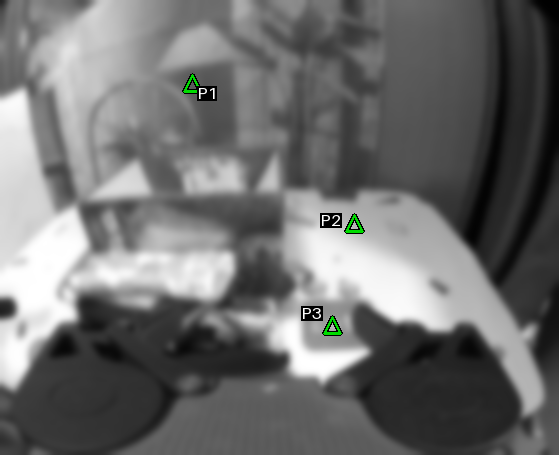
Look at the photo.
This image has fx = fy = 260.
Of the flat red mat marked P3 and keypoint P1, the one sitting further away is keypoint P1.
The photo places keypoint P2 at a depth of 19.5 in.
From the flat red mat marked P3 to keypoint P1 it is 27.1 in.
